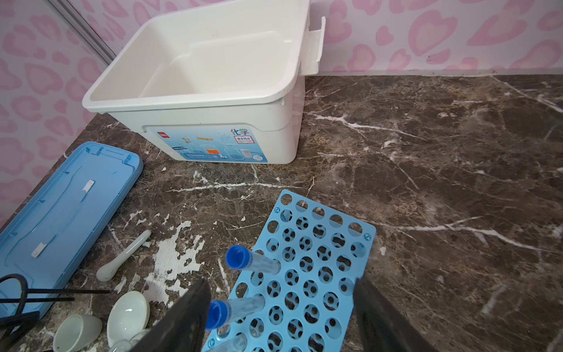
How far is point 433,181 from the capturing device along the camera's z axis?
29.7 centimetres

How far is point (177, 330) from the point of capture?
0.065 metres

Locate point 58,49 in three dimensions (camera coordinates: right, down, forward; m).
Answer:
(-0.625, -0.337, 0.555)

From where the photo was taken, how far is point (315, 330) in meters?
0.199

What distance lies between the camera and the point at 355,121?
0.379 metres

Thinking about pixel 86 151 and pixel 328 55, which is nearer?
pixel 328 55

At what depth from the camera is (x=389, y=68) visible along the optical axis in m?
0.439

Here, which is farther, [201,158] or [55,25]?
[55,25]

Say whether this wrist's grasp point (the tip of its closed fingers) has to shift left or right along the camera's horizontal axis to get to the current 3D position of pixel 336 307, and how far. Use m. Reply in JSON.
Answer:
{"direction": "right", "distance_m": 0.063}

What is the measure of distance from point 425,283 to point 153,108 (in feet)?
1.319

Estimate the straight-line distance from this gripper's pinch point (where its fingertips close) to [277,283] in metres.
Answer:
0.153

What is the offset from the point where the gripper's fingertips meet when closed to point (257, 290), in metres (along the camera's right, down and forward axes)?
(-0.025, 0.073, 0.133)

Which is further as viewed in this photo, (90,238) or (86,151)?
(86,151)

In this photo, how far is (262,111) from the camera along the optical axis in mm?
239

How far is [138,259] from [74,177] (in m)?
0.315

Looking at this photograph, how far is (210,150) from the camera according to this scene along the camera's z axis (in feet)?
1.154

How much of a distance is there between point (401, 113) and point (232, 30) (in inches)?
13.72

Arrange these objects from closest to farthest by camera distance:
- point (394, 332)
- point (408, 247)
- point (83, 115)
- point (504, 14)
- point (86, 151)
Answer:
point (394, 332), point (408, 247), point (504, 14), point (86, 151), point (83, 115)

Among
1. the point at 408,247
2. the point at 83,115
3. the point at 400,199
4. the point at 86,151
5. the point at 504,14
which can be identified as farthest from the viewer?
the point at 83,115

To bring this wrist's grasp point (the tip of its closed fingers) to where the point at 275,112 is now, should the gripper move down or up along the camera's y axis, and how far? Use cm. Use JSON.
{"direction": "up", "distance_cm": 12.4}

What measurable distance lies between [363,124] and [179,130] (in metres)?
0.325

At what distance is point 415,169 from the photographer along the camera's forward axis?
312mm

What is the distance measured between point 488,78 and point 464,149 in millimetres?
167

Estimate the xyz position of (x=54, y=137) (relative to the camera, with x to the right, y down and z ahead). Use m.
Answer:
(-0.657, -0.107, 0.573)

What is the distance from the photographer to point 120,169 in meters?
0.452

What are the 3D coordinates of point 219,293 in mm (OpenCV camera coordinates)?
(-89, 161, 291)

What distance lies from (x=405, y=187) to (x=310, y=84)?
0.950ft
